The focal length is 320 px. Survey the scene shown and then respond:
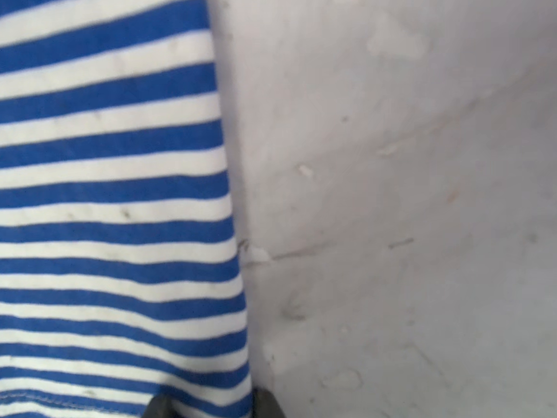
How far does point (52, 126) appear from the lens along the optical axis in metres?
0.06

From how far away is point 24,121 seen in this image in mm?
60

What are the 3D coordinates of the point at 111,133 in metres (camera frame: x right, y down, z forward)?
(-0.034, -0.014, 0.062)

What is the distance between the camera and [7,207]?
0.221ft

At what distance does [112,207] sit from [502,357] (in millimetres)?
91

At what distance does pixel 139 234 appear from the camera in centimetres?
7.0

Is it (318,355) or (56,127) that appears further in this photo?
(318,355)

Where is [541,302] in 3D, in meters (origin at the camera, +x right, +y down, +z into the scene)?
(0.050, 0.018, 0.076)

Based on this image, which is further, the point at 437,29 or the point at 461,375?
the point at 461,375

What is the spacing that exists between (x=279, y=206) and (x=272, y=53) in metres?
0.03

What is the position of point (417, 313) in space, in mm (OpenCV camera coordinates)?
(29, 22, 79)

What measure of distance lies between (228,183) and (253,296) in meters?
0.03

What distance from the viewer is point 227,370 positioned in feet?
0.26

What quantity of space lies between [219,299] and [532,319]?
2.53 inches

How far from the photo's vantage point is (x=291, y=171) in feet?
0.23

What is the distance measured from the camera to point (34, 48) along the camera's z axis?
5.5 centimetres

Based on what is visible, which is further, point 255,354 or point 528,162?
point 255,354

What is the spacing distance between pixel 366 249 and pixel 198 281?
0.04 metres

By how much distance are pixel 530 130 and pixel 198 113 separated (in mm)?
56

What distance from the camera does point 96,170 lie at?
64 millimetres

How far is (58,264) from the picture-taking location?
0.07 metres
